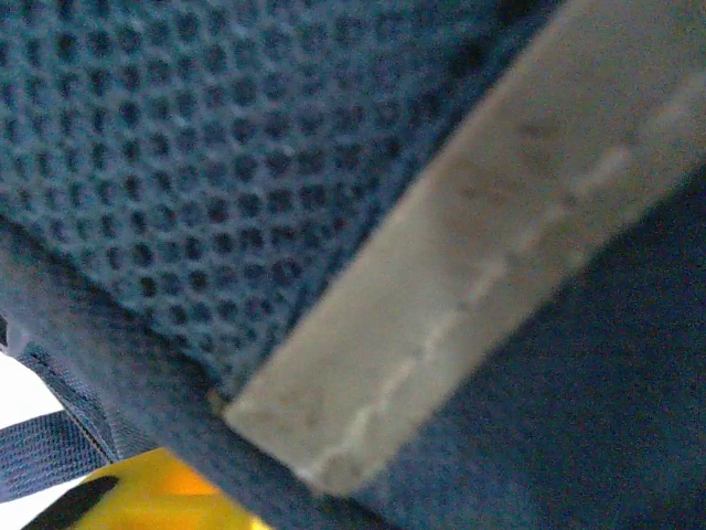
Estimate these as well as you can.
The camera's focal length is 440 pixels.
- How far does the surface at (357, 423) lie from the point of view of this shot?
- 2 inches
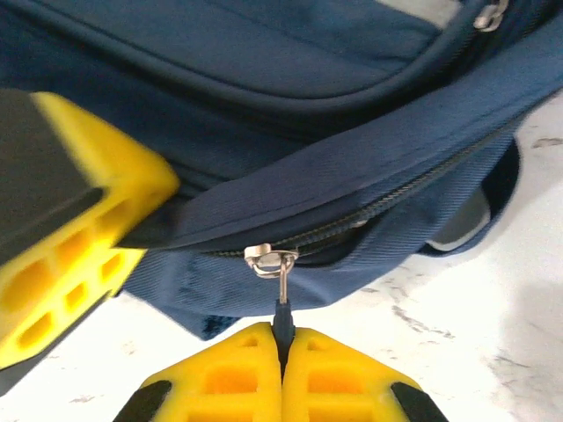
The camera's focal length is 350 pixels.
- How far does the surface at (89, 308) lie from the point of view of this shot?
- 4 inches
